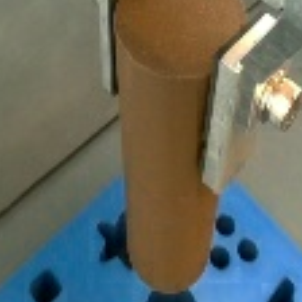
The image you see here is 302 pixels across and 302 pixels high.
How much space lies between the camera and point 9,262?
404mm

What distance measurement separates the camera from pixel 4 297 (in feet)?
1.10

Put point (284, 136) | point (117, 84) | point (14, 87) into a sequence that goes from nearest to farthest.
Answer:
1. point (117, 84)
2. point (14, 87)
3. point (284, 136)

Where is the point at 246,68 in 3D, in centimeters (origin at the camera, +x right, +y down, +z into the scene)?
(2.5, -1.6, 11.1)

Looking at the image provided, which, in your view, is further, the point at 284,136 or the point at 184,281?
the point at 284,136

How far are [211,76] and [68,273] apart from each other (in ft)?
0.87

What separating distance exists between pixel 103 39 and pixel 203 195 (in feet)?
0.18

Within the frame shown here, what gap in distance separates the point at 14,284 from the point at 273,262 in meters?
0.22

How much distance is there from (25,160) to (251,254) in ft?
0.78

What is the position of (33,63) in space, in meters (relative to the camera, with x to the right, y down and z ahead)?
(-0.120, -0.066, 0.437)

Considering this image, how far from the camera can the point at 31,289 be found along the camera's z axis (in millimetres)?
346

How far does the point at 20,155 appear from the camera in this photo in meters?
0.43

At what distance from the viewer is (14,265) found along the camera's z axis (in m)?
0.40

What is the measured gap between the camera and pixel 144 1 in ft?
0.44

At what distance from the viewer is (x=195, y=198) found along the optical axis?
153mm

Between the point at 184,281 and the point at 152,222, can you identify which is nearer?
the point at 152,222

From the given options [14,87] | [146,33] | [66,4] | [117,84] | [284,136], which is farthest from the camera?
[284,136]

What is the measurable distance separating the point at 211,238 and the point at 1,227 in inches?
11.67

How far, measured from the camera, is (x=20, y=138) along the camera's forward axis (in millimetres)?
431

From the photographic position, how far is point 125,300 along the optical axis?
0.34 meters

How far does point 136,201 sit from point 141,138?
0.03 meters

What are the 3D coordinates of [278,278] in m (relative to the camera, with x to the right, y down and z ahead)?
(0.112, 0.084, 0.363)

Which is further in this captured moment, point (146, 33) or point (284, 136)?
point (284, 136)
